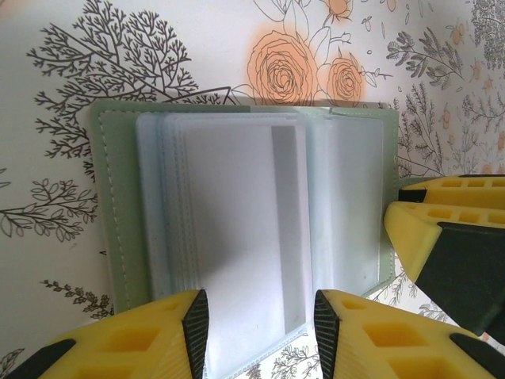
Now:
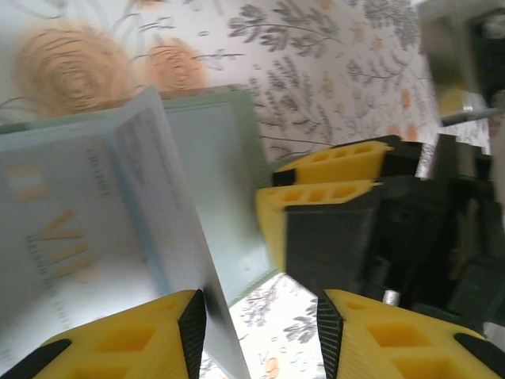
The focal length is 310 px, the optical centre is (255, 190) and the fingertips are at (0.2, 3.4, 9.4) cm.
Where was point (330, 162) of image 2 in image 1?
[466, 190]
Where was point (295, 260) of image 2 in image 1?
[434, 273]
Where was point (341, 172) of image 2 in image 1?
[479, 200]
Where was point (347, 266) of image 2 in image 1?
[496, 289]
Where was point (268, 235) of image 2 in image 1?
[401, 247]
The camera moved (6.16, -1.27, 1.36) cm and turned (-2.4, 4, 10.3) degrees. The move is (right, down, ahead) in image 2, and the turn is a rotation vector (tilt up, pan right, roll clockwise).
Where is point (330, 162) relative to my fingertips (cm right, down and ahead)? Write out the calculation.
Match in image 1: (466, 190)
Lens distortion: small
With the camera's turn undone = (466, 190) rotated by (2.4, -4, -10.3) degrees = (432, 143)
Shift in x = 432 - 330 = 102 px
Pixels from centre = 432 - 255 = 177 px
Depth = (focal length · move right - pixels from centre · move ahead) / shift = (310 · 6.16 - 177 · 1.36) / 102 = (1909.6 - 240.72) / 102 = 1668.88 / 102 = 16.4 cm
Right of the camera = (x - centre x) · depth / focal length = (330 - 255) · 16.4 / 310 = 4.0 cm
Down from the camera = (y - centre y) · depth / focal length = (162 - 190) · 16.4 / 310 = -1.5 cm
From the fingertips = (right, down, depth) - fingertips = (4.0, -1.5, 16.4) - (0.2, 3.4, 9.4) = (3.8, -4.9, 7.0) cm
Would closing now pinch that exact spot? no
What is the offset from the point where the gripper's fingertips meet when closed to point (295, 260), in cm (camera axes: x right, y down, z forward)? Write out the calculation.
Match in image 1: (434, 273)
Lens distortion: small
With the camera's turn undone = (434, 273) rotated by (2.4, -4, -10.3) degrees = (415, 227)
Shift in x = 415 - 295 = 120 px
Pixels from centre = 415 - 255 = 160 px
Depth = (focal length · move right - pixels from centre · move ahead) / shift = (310 · 6.16 - 160 · 1.36) / 120 = (1909.6 - 217.6) / 120 = 1692 / 120 = 14.1 cm
Right of the camera = (x - centre x) · depth / focal length = (295 - 255) · 14.1 / 310 = 1.8 cm
Down from the camera = (y - centre y) · depth / focal length = (260 - 190) · 14.1 / 310 = 3.2 cm
From the fingertips = (right, down, depth) - fingertips = (1.8, 3.2, 14.1) - (0.2, 3.4, 9.4) = (1.6, -0.2, 4.7) cm
Would closing now pinch that exact spot? no
